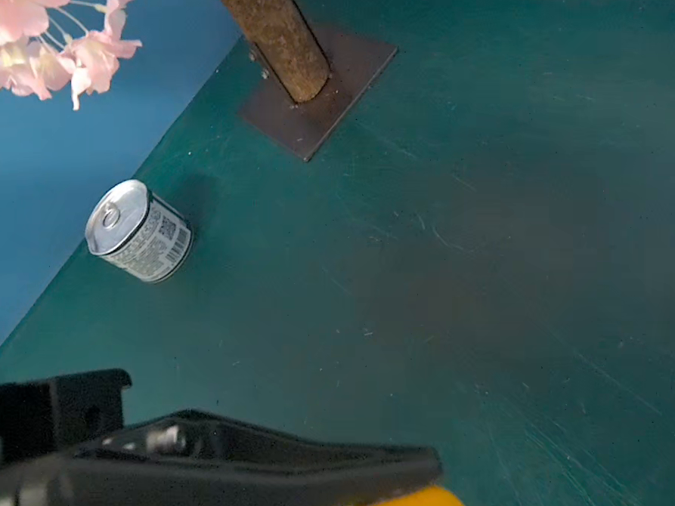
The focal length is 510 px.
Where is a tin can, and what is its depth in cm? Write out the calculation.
Pixel: (140, 236)
Endpoints: (99, 202), (176, 268)
Size in pixels = √((176 - 99)² + (268 - 202)²) = 101 px
Actual size ≈ 9.9 cm
Distance = focal length × actual size / size in pixels = 510 × 9.9 / 101 = 50.0 cm
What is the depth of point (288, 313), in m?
0.431
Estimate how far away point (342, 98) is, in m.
0.522
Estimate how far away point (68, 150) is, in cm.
58.7
